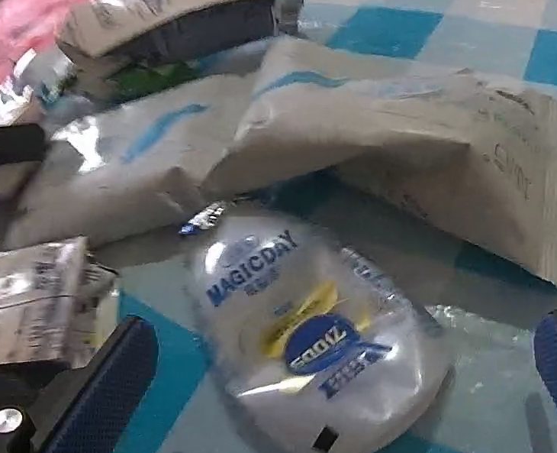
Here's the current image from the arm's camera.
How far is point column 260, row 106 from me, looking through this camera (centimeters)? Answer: Looks like 15.6 cm.
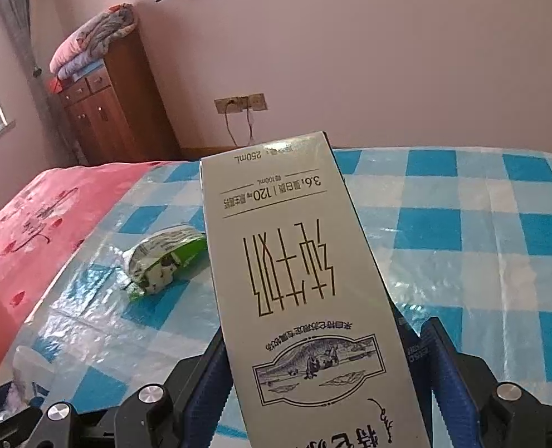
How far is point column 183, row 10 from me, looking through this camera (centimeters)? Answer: Looks like 153.7 cm.
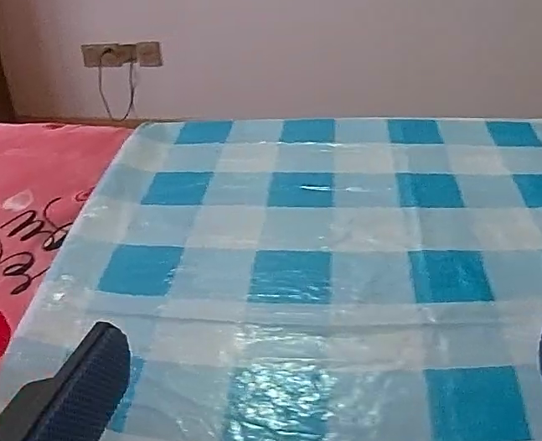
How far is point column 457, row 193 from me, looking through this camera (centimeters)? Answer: Looks like 43.8 cm.
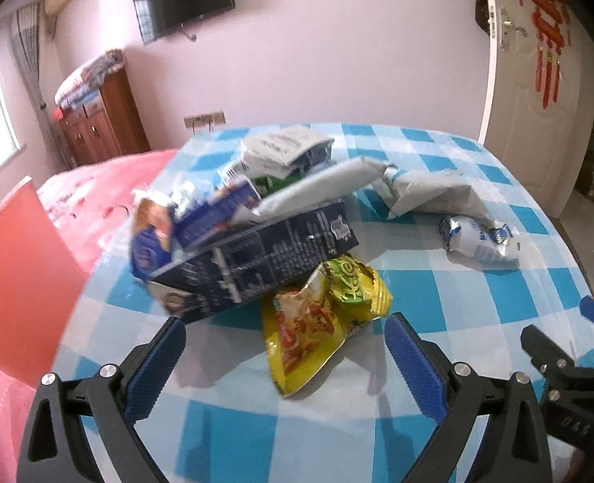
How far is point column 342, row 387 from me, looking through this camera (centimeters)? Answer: Looks like 12.7 cm.
